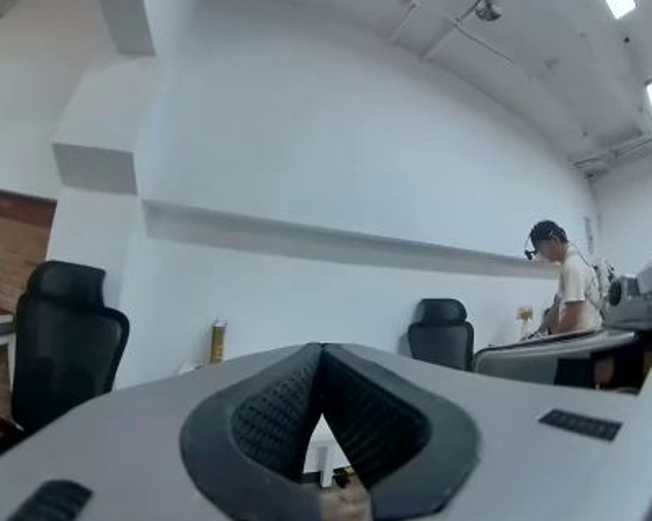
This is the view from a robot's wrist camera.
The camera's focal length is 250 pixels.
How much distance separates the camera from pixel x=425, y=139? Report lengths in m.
around 1.548 metres

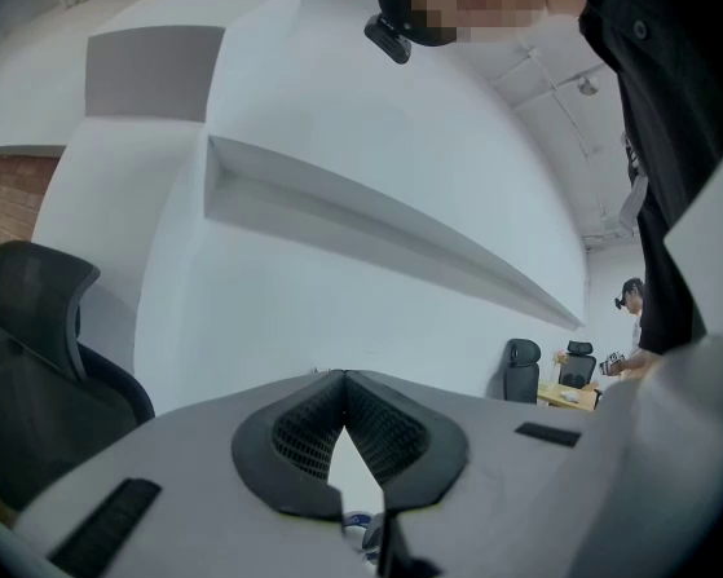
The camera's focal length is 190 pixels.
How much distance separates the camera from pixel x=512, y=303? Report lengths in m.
around 1.106 metres

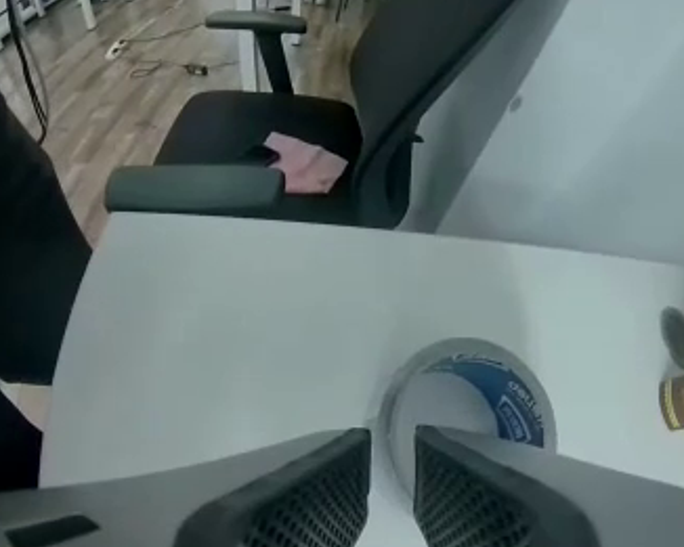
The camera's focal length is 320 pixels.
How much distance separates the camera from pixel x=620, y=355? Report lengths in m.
around 0.185 metres

